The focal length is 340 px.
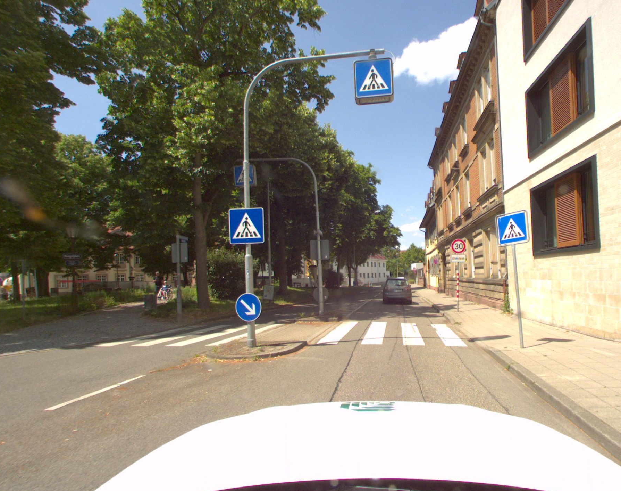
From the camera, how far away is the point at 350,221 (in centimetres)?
3376

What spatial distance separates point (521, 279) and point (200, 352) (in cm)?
989

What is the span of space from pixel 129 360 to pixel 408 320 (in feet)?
28.5

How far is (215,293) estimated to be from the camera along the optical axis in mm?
22123

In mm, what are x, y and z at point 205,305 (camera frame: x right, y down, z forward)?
(-4723, 2809, 16520)

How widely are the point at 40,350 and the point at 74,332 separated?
2.29 m

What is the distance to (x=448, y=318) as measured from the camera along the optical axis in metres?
11.7

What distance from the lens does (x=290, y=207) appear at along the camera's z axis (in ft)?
79.9

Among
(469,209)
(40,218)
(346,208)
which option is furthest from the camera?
(346,208)

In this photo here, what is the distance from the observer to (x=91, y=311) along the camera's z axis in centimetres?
1665

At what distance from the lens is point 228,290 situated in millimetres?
22233

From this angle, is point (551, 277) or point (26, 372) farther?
point (551, 277)

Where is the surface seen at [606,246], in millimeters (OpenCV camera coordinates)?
(6363, -4, 6346)

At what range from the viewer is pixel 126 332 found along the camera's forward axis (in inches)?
459

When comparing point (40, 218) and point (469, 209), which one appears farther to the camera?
point (40, 218)

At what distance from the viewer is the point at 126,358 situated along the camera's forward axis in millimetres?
7522

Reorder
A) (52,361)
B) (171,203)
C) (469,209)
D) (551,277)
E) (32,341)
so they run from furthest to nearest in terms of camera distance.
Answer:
(469,209)
(171,203)
(32,341)
(551,277)
(52,361)

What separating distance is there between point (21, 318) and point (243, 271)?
11.0 meters

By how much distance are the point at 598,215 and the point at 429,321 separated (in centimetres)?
644

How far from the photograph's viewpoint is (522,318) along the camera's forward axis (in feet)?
33.5

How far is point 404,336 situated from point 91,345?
8.13 metres

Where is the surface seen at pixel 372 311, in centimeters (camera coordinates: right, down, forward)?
(299, 307, 1530)
